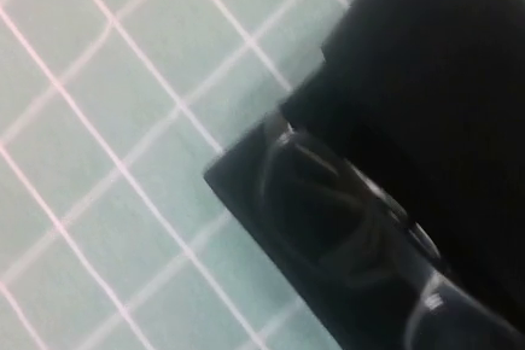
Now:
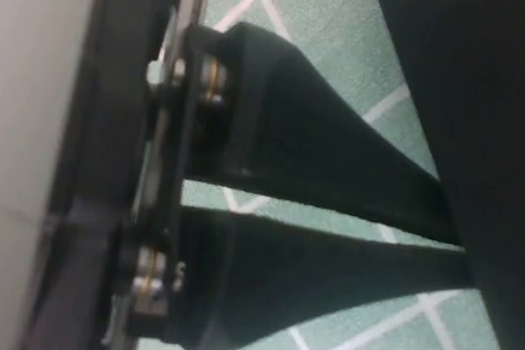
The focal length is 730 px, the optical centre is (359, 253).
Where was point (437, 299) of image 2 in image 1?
[262, 334]
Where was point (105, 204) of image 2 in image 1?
moved
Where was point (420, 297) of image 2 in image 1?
[252, 335]
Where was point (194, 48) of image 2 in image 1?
moved
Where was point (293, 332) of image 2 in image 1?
out of view
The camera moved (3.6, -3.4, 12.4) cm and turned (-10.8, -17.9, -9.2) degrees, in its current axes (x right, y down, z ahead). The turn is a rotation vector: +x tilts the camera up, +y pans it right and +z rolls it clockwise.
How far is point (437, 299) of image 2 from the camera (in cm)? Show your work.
Same point in image 1: (262, 334)
Lens distortion: small
Without the rotation = (262, 334) rotated by (10.8, 17.9, 9.2) degrees = (491, 197)
Shift in y = 197 - 299 = -102 px
Pixels from centre = 197 - 253 = -56 px
Depth = (focal length * move down - pixels from centre * move ahead) / shift = (730 * (-3.4) - (-56) * 12.4) / (-102) = (-2482 - (-694.4)) / (-102) = -1787.6 / (-102) = 17.5 cm
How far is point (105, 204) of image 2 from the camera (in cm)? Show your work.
Same point in image 1: it moved, so can't triangulate
Depth by eye: about 8.8 cm
